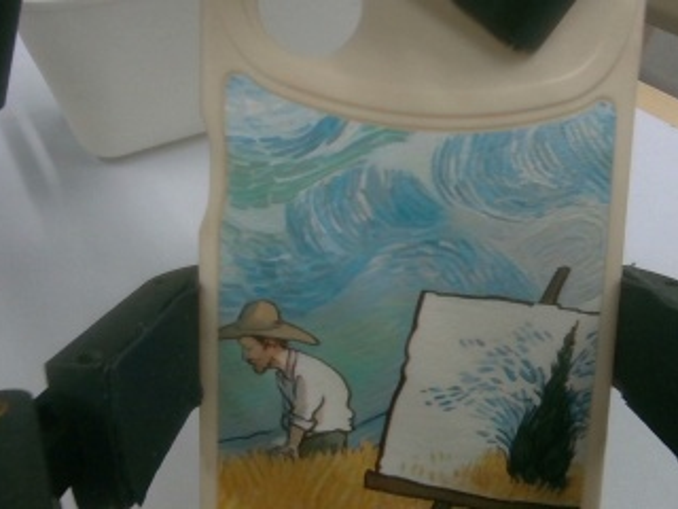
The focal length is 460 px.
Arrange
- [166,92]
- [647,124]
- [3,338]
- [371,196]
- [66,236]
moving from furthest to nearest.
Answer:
[647,124], [166,92], [66,236], [3,338], [371,196]

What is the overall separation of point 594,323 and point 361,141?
49 millimetres

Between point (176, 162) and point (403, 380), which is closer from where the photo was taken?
point (403, 380)

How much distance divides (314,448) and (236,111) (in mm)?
56

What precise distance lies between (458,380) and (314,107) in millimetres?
50

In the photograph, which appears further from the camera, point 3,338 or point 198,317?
point 3,338

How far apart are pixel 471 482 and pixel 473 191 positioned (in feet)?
0.156

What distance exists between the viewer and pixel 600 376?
0.075 meters

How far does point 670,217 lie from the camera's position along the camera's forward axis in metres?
0.269

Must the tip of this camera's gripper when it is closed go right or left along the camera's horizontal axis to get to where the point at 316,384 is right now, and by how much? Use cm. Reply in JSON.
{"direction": "left", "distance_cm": 1.9}

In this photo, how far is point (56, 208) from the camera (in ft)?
0.854

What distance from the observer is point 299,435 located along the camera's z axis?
7.6 centimetres

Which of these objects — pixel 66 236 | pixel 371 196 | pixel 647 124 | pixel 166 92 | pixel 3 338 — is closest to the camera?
pixel 371 196

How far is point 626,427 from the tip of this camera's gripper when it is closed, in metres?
0.142

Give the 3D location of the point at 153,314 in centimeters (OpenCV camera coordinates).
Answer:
(-2.7, 0.9, 6.8)

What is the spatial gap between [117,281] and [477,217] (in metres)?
0.203

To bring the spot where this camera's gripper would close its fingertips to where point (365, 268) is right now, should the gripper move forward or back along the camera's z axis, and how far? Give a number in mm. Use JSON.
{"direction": "back", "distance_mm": 39}

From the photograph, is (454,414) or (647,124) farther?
(647,124)

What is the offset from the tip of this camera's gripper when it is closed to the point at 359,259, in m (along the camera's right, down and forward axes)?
(-0.012, -0.006, -0.039)

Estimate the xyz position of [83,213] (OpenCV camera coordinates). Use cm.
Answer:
(-13.9, -2.3, 25.8)

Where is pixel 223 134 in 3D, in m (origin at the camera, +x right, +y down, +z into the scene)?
(-0.018, -0.019, 0.075)

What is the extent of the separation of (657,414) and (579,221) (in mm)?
33

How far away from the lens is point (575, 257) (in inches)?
2.89

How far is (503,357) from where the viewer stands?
0.242 ft

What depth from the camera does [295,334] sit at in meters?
0.074

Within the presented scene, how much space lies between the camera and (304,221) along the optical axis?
73mm

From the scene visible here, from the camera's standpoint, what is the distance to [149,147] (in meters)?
0.290
